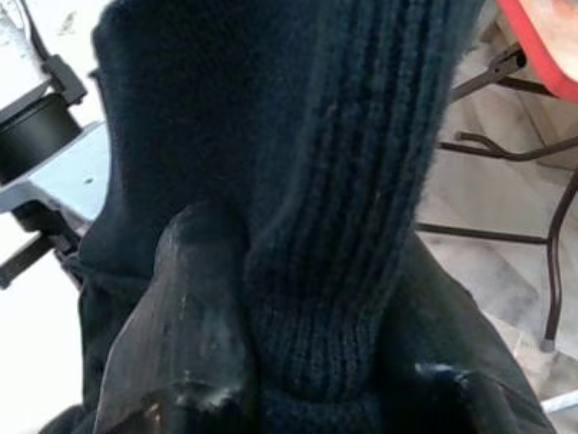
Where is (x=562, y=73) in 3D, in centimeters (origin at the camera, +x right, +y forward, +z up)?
(20.3, 44.9, 10.6)

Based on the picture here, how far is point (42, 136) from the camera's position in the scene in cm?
22.7

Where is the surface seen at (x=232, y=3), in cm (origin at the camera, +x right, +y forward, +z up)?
(-0.8, 7.7, 2.8)

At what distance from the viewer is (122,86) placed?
9.2cm

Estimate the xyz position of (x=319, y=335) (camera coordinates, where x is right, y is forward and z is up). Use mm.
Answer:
(3, 59, -12)

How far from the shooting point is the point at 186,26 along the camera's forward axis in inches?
3.25

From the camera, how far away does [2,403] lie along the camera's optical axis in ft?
2.572

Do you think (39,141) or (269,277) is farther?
(39,141)

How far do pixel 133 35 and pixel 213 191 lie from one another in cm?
2.8

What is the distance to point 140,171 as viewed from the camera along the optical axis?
10.4 cm

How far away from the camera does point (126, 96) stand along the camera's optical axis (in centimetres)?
9.2

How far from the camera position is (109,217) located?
5.00 inches

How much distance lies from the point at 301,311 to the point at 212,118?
43 millimetres

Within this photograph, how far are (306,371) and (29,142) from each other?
0.665 feet

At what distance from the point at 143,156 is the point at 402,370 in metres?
0.062

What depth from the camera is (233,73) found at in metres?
0.083

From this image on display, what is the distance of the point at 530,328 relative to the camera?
1211 mm

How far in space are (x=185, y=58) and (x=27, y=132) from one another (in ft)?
0.542

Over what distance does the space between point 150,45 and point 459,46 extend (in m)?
0.045
